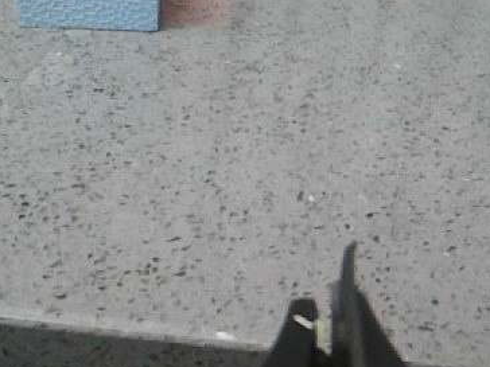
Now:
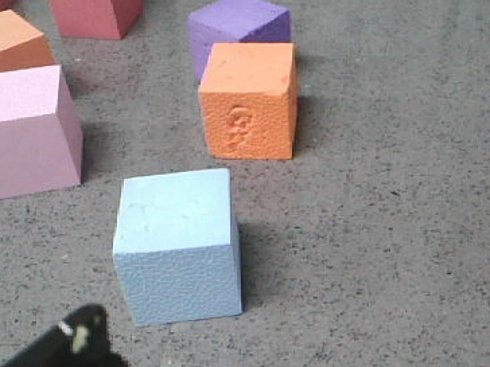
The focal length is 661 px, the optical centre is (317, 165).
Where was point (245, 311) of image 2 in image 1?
[161, 29]
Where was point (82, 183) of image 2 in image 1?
out of view
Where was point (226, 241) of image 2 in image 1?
out of view
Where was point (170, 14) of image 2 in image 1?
out of view
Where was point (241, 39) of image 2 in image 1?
out of view
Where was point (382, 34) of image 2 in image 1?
out of view
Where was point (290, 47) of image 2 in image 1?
out of view
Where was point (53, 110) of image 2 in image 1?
out of view
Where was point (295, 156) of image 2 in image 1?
out of view
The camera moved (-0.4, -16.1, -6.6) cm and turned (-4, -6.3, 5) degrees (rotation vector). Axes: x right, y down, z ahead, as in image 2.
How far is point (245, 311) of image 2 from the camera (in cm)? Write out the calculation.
Match in image 1: (161, 29)
Lens distortion: small
Without the rotation = (161, 29) rotated by (4, 6.3, -5) degrees = (221, -6)
Parallax in y = -6 - 311 = -317 px
Pixels from centre = -6 - 165 = -171 px
Depth = (focal length × move down - pixels from centre × move ahead) / parallax = (661 × (-16.1) - (-171) × (-6.6)) / (-317) = (-10642.1 - 1128.6) / (-317) = -11770.7 / (-317) = 37.1 cm
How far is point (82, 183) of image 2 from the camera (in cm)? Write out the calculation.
Match in image 1: out of view, so can't triangulate
Estimated depth ≈ 46.2 cm
